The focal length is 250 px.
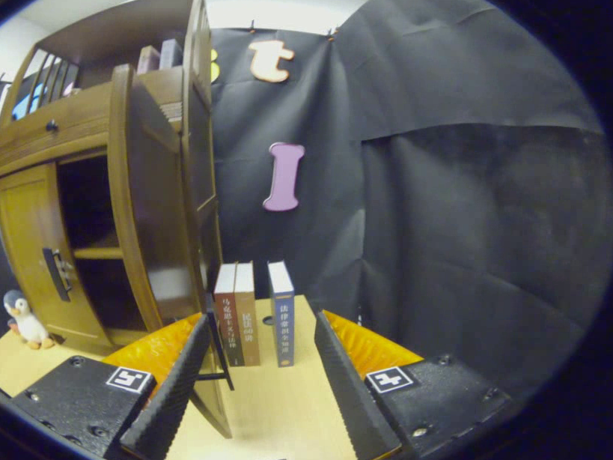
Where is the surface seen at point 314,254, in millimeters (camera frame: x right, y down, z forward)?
(39, 123, 1061)

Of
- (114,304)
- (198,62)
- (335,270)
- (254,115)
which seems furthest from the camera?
(335,270)

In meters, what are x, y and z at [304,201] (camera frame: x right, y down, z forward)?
(-0.008, -0.132, 0.992)

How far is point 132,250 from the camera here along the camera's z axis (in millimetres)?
100

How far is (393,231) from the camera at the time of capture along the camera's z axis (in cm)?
85.6

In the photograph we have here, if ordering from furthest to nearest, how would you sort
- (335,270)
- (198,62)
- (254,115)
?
(335,270)
(254,115)
(198,62)

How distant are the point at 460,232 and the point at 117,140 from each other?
67.8 centimetres

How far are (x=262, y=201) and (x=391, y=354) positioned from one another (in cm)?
88.9

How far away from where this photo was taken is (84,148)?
0.258 metres

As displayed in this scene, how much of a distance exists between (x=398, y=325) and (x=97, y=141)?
1.081m

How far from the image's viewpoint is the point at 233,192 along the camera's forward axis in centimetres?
88.2

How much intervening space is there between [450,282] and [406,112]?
57.1 centimetres

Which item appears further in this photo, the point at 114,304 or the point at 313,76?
the point at 313,76

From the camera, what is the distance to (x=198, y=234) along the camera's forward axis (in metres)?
0.385

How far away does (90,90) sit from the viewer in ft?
0.740

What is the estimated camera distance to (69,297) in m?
0.319

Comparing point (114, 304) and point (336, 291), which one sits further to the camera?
point (336, 291)

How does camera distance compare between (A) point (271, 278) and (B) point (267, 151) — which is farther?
(B) point (267, 151)

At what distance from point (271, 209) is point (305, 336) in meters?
0.564

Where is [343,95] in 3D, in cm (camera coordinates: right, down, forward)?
(19.9, -67.3, 91.1)

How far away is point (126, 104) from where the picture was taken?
0.079 meters

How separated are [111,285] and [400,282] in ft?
3.537

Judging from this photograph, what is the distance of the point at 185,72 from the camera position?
11.33 inches
